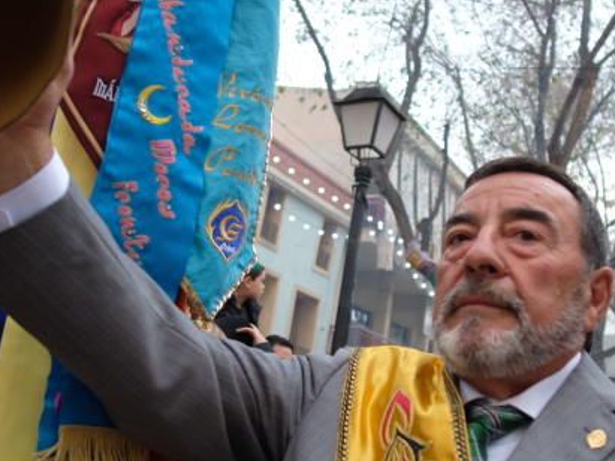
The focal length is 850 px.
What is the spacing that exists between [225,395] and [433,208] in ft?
44.4

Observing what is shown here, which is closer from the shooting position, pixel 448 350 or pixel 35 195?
pixel 35 195

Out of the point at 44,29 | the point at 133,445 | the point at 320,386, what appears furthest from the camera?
the point at 320,386

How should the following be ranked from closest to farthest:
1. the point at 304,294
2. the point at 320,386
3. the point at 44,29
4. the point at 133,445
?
the point at 44,29
the point at 133,445
the point at 320,386
the point at 304,294

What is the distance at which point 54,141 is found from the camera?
1.66 m

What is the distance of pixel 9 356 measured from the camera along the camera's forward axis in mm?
1573

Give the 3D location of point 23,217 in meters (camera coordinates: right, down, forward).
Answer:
(-0.43, -0.02, 1.30)

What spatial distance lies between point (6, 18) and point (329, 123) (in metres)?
27.3

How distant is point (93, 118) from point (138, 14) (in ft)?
0.74

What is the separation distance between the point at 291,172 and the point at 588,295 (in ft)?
67.1

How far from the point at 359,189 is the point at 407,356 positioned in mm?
5602

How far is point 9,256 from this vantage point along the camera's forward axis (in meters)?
1.31

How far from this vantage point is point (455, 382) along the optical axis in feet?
6.14

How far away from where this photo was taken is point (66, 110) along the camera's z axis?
5.25 feet

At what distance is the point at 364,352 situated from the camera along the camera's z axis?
1.89 meters

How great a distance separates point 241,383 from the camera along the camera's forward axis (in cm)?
166

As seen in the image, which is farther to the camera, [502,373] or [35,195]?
[502,373]

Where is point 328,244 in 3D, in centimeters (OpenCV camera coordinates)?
(62, 44, 2515)

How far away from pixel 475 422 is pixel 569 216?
1.86 ft

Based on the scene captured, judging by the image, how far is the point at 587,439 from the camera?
5.36 feet

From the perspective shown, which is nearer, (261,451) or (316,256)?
(261,451)

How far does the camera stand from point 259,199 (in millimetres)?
1781

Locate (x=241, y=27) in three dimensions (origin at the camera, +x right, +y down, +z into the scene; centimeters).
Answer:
(-14, -42, 180)
